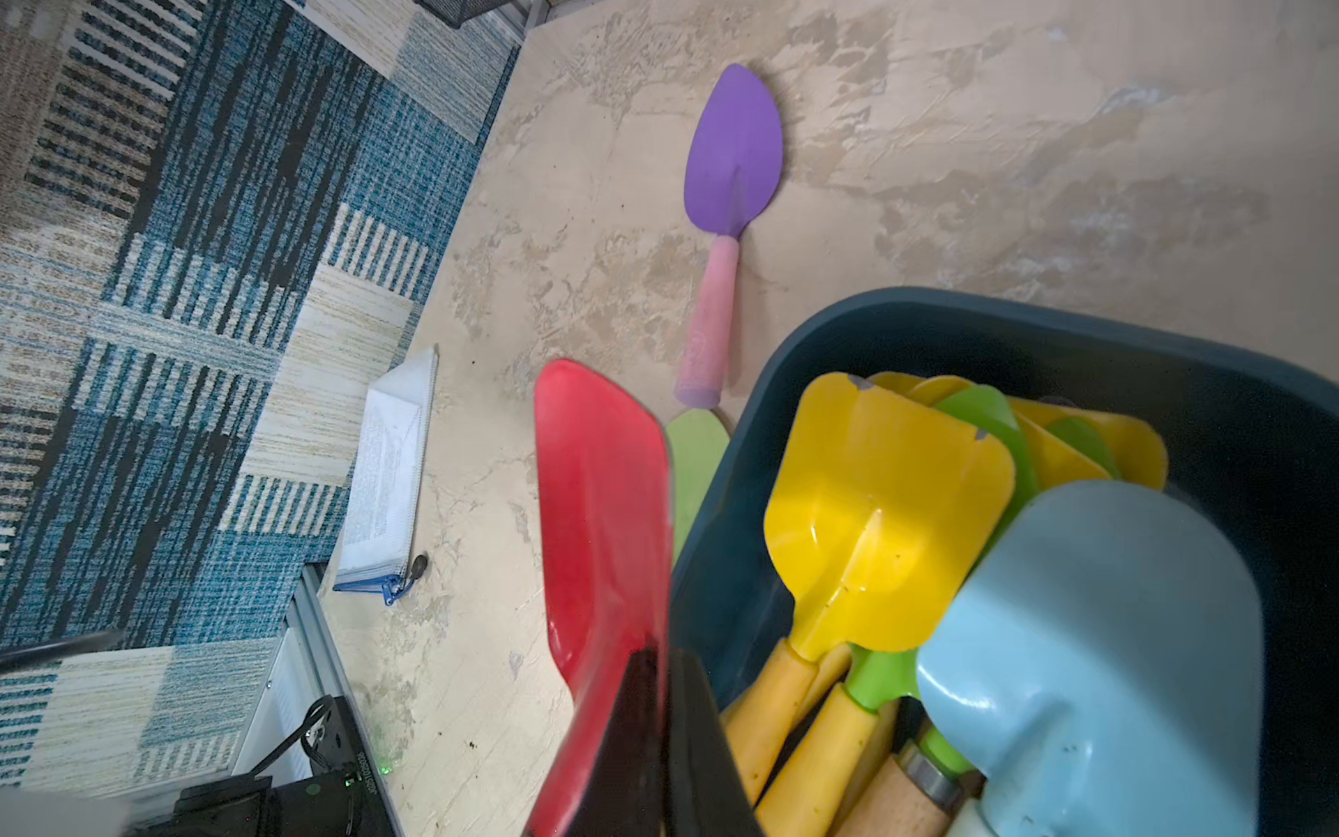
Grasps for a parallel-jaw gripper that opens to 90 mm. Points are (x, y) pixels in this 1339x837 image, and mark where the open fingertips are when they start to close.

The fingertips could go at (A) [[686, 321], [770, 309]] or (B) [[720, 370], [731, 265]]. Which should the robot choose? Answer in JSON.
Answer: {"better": "A", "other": "too_narrow"}

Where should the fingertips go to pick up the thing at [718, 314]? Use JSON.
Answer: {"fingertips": [[688, 307], [770, 327]]}

